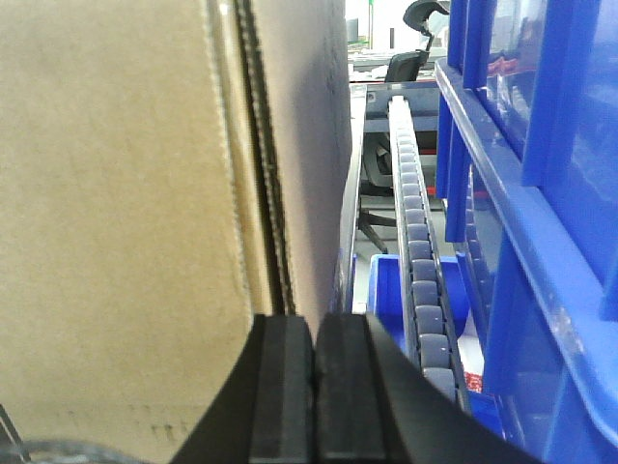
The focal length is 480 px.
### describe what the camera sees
A large brown cardboard surface fills the left side, with dark gripper fingers at the bottom, a roller track running back in the middle, and blue structures on the right.

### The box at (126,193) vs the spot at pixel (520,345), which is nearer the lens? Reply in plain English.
Depth-wise, of the box at (126,193) and the spot at pixel (520,345), the nearer is the box at (126,193).

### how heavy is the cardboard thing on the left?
Can't tell its weight from a photo.

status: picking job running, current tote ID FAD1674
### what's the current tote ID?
The current tote ID is FAD1674.

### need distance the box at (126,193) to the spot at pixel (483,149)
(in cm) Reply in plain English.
Taking depth into account, the box at (126,193) and the spot at pixel (483,149) are 22.2 cm apart.

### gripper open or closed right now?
Looks closed.

